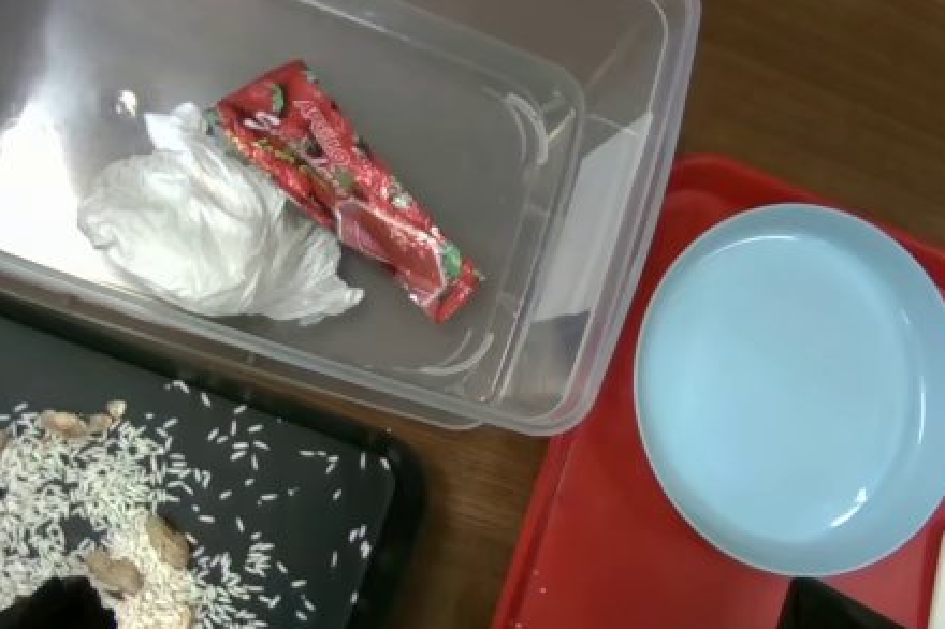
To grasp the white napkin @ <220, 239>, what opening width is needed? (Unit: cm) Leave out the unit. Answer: 6.6
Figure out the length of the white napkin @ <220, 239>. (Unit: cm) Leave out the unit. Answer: 10.0
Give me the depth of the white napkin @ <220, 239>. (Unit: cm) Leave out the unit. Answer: 27.9
